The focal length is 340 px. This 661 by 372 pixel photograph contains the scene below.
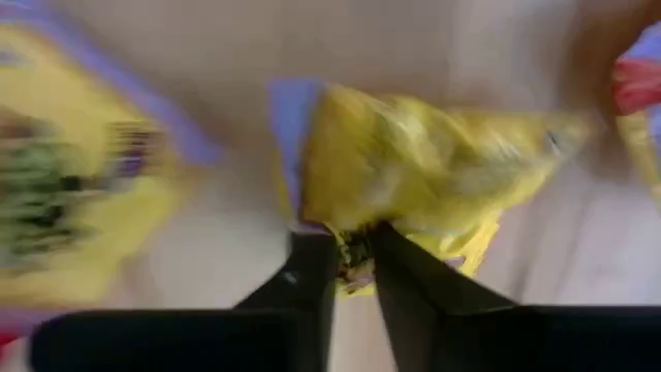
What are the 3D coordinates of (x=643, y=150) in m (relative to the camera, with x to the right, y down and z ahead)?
(0.082, -0.009, 0.087)

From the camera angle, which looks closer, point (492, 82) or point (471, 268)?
point (492, 82)

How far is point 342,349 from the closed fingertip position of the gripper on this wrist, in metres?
0.040

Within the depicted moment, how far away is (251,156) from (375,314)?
6.8cm

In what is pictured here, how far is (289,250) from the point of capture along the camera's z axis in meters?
0.090

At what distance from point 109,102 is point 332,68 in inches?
1.79

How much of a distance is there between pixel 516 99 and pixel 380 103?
0.037m

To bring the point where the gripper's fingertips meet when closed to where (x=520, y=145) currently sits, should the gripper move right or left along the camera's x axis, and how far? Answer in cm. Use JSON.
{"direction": "right", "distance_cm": 3.5}

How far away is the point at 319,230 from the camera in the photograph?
85mm

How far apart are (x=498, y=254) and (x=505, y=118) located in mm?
47

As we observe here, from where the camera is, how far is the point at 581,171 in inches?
3.77

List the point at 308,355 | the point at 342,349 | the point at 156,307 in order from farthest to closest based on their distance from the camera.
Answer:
the point at 342,349 > the point at 156,307 > the point at 308,355

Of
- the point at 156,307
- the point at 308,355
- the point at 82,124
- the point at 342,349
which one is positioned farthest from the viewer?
the point at 342,349

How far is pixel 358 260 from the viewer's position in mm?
89

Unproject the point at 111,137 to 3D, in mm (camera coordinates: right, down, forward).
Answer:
(-44, -9, 68)

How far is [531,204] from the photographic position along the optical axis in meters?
0.097

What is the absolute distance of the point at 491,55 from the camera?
7.6 cm

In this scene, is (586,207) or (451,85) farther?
(586,207)

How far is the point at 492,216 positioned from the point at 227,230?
69 millimetres

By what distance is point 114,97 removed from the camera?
0.220 ft

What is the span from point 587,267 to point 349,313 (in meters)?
0.085

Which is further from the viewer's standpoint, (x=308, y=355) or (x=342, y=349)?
(x=342, y=349)

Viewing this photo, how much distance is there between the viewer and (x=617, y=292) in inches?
4.96

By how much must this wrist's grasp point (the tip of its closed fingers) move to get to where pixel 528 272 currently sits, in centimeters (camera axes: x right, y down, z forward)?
(5.6, 1.1, 0.3)

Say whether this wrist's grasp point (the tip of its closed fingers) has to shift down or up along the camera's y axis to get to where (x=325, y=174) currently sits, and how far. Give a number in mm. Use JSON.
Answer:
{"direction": "up", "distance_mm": 21}

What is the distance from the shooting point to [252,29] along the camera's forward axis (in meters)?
0.066

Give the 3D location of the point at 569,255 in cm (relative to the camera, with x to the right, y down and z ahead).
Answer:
(8.1, 2.4, 11.2)
